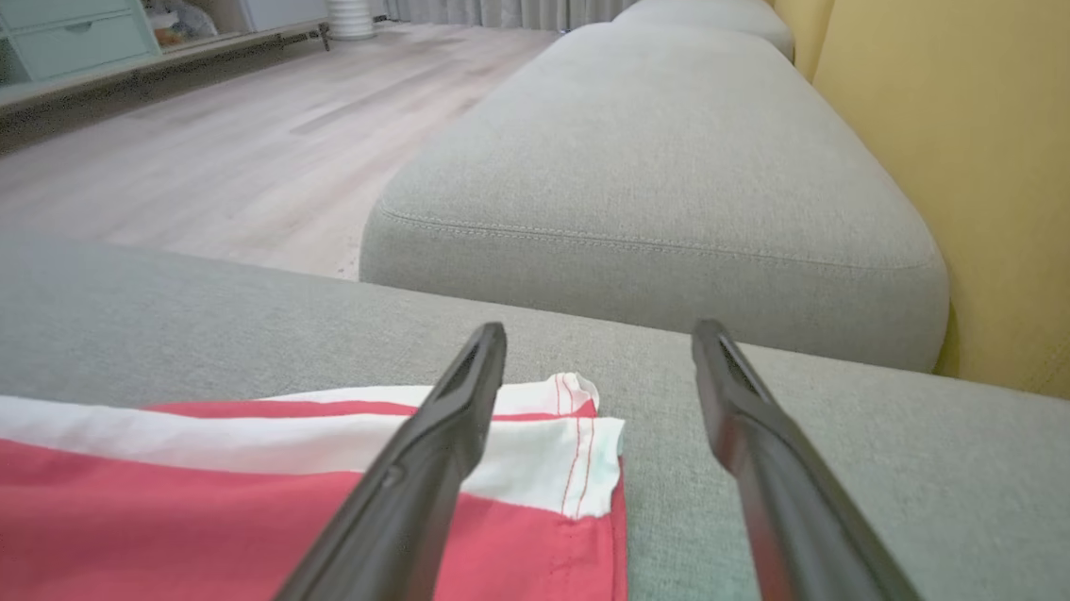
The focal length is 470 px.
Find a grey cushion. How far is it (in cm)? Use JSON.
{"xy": [652, 191], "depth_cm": 43.0}
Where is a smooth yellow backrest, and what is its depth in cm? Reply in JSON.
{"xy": [1004, 75], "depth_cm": 41.1}
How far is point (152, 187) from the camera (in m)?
1.205
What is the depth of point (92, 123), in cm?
160.5
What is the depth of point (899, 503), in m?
0.173
